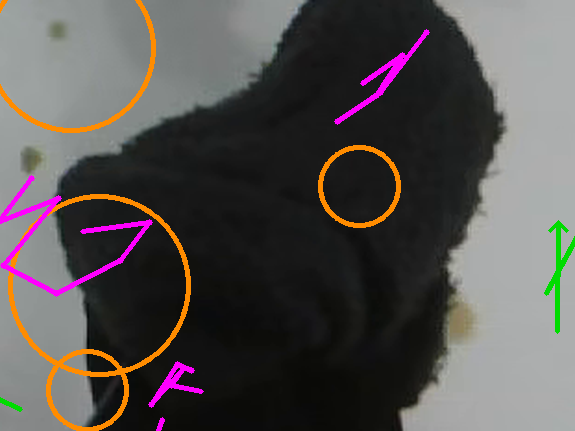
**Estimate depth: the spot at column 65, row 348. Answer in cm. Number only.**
27.1

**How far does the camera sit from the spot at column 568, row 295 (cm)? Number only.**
24.6

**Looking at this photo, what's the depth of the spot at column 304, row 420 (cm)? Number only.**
9.5

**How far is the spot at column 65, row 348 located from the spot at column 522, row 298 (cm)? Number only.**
12.7

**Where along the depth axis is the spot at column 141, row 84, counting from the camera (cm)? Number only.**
26.9

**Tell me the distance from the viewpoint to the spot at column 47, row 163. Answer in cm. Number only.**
27.4

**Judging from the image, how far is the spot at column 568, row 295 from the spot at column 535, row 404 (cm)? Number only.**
2.9

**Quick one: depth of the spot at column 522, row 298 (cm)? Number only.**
24.8

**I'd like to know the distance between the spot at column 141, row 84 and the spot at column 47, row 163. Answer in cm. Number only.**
3.7

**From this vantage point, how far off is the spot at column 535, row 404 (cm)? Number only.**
24.7

